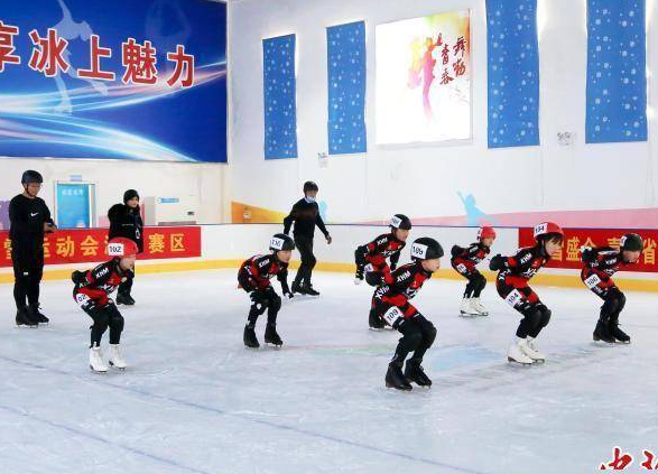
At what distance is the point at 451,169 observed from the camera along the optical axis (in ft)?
56.4

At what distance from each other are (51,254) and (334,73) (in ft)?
24.7

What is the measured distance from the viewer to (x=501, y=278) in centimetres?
728

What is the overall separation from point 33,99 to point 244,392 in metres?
14.2

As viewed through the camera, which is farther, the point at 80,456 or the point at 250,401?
the point at 250,401

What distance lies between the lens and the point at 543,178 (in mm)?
15718

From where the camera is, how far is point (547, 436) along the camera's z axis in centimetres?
479

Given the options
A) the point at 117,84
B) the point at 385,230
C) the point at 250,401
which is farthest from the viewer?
the point at 117,84

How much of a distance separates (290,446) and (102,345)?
158 inches

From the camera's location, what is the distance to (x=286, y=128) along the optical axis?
20.4m

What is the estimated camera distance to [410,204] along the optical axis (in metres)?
17.9

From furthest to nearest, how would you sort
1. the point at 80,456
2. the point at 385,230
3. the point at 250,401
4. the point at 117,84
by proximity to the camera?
the point at 117,84 → the point at 385,230 → the point at 250,401 → the point at 80,456

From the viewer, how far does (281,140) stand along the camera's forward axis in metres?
20.6

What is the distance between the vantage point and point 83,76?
19.3 meters

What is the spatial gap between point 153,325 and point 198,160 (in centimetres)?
1211

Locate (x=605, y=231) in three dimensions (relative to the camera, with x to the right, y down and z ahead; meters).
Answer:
(4.17, -0.08, 13.12)

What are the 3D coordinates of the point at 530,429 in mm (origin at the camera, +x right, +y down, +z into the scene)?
(1149, 1098, 4957)

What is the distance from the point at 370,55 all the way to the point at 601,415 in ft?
46.5

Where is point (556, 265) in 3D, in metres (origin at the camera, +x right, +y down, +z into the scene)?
(3.58, 0.44, 13.71)

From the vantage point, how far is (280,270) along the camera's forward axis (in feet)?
26.5

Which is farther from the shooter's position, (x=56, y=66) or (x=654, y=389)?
(x=56, y=66)

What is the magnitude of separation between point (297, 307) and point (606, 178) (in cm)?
657
